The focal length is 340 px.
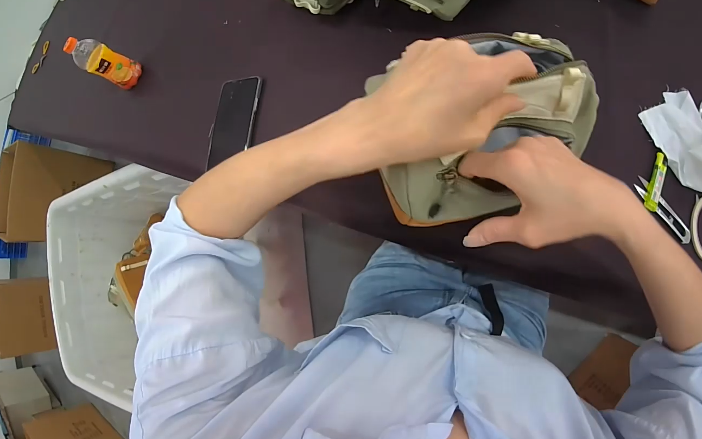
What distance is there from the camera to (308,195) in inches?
24.52

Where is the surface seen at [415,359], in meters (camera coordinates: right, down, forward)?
(0.050, 0.111, 0.244)

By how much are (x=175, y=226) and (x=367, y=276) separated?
379 mm

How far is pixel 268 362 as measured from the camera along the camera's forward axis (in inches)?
10.37

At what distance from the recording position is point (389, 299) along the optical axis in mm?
534

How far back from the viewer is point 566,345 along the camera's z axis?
982 mm

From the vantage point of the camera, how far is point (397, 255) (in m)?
0.58

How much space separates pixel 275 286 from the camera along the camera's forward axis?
0.93 m

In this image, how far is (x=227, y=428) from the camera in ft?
0.55

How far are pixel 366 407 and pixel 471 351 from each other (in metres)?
0.11

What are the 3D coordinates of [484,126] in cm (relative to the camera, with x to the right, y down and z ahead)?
(8.7, -6.2, 20.1)

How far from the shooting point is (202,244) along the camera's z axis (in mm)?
261

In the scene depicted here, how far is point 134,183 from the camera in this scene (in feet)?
2.41

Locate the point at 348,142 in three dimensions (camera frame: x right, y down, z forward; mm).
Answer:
(-1, -48, 204)
